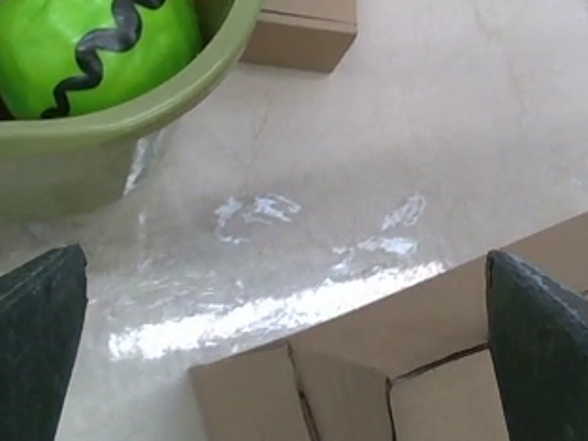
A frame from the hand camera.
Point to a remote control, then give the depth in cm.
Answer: Remote control not found
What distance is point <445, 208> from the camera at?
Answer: 42.1 centimetres
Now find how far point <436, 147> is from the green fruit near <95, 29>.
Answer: 23.4 centimetres
